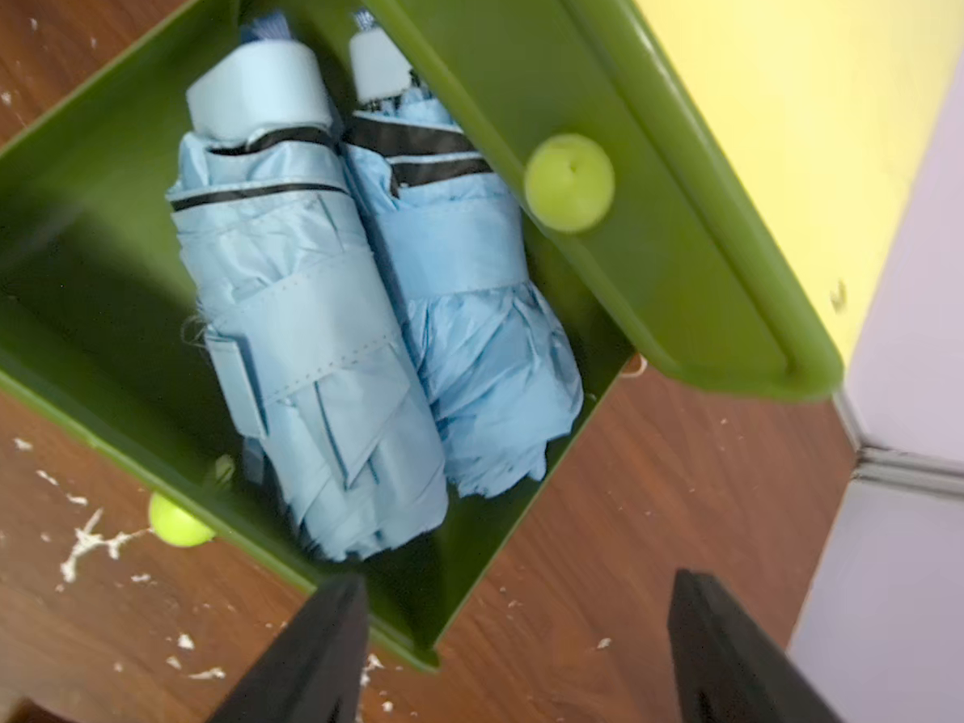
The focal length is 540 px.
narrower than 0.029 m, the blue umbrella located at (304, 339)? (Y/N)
N

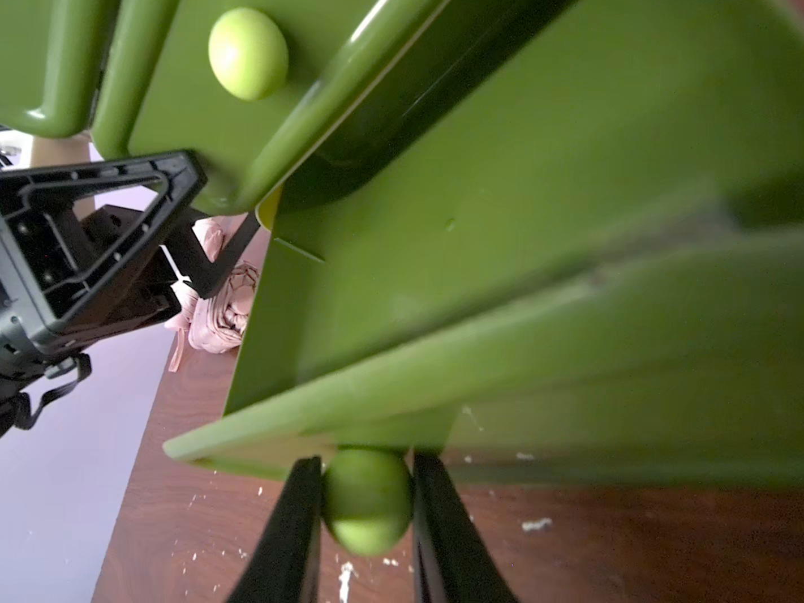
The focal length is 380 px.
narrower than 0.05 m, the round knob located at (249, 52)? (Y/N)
Y

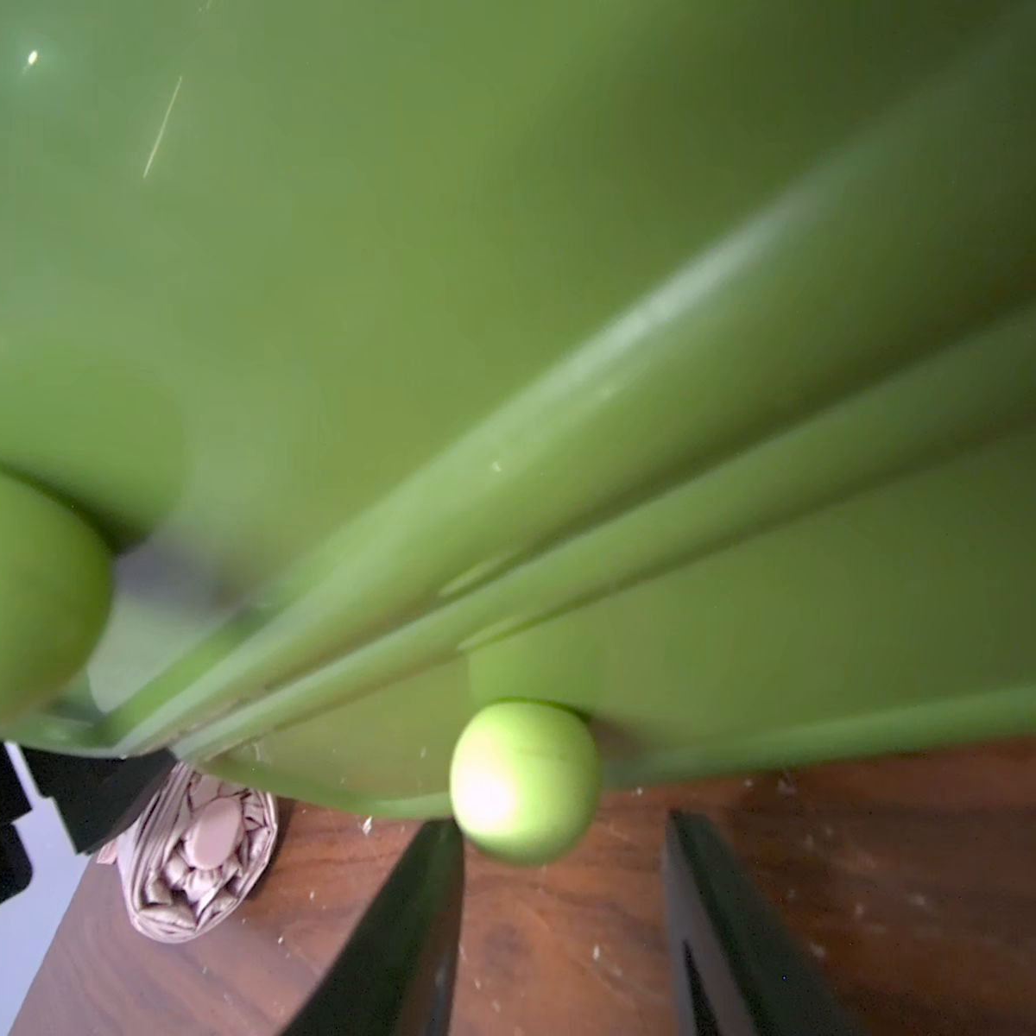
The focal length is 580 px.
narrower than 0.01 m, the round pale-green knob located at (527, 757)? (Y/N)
N

